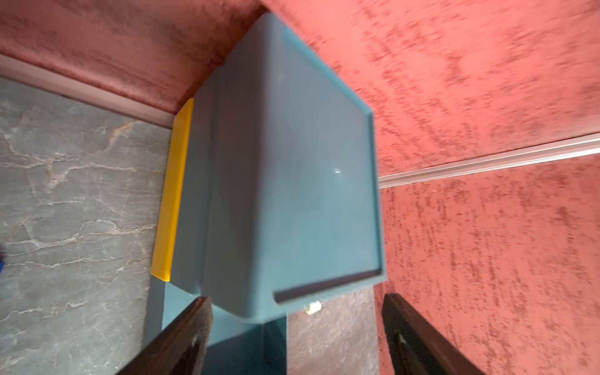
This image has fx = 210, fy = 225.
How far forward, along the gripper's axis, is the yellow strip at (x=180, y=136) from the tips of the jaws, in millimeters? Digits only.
200
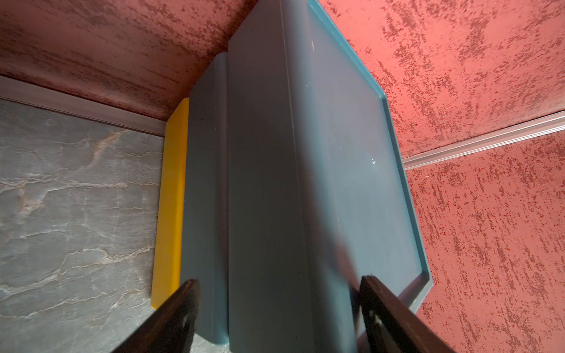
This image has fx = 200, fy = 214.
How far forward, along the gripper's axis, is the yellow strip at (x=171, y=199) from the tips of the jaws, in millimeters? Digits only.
108
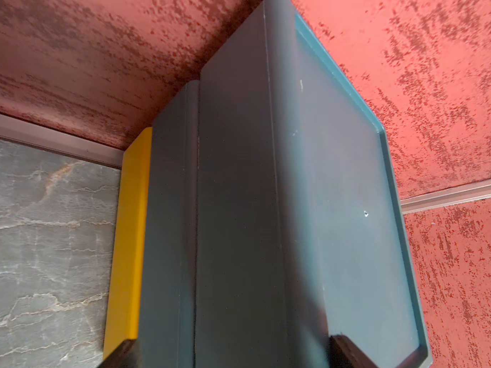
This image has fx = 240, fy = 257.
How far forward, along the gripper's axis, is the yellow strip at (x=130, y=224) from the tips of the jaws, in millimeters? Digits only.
131
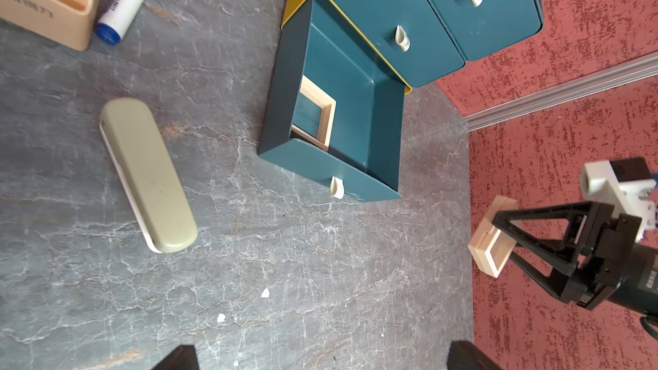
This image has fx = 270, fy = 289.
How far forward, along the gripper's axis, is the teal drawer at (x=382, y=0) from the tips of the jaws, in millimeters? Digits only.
267
